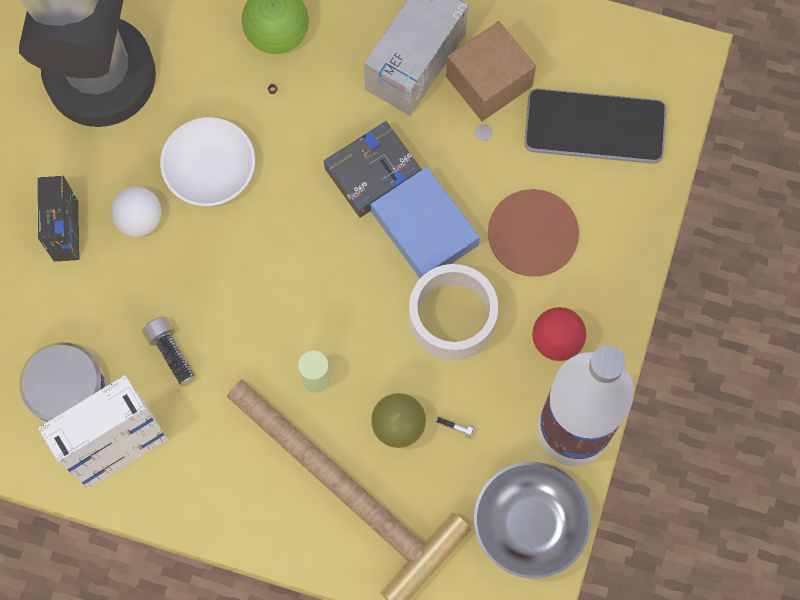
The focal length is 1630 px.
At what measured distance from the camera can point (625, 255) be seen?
1.767 m

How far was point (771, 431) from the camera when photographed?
262.4 centimetres

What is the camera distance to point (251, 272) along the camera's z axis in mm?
1762

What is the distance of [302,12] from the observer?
1.787 m

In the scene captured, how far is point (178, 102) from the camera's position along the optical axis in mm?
1816

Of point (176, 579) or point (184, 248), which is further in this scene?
point (176, 579)

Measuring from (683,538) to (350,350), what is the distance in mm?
1029

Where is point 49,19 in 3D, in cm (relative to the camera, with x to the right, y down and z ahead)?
(-34.5, -27.6, 160.7)

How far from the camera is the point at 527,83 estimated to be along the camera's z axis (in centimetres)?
179.8

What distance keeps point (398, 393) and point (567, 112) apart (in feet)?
1.234

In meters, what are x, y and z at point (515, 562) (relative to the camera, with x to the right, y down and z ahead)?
(0.118, 0.268, 1.664)

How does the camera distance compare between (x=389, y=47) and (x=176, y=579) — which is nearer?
(x=389, y=47)

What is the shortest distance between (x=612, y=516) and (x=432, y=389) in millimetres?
945

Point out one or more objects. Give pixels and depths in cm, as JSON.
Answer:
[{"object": "box", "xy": [371, 167], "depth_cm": 176.5}, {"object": "bottle", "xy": [585, 406], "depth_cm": 149.9}]

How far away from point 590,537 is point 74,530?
1152mm

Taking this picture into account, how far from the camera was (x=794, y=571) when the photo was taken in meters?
2.563

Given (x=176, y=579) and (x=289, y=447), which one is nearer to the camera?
(x=289, y=447)

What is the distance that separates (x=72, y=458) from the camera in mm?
1565
